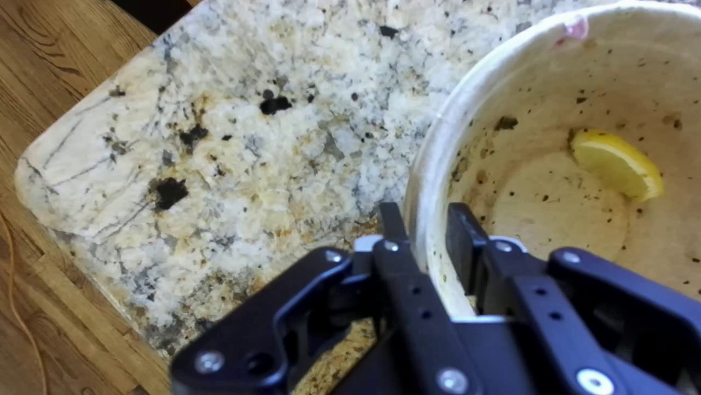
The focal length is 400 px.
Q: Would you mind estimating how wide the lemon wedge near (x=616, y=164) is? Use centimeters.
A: 2.5 cm
